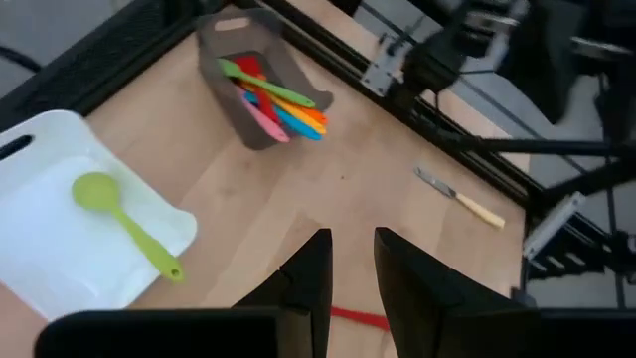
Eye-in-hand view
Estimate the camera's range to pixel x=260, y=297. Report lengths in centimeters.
Estimated at 6.2 cm.
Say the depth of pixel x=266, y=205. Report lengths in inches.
I'd estimate 17.9 in.
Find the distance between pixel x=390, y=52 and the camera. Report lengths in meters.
About 0.673 m.
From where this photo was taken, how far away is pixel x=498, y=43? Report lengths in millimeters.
Around 249 mm.
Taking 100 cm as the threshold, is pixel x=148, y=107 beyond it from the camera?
No.
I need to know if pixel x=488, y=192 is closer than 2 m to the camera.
Yes.
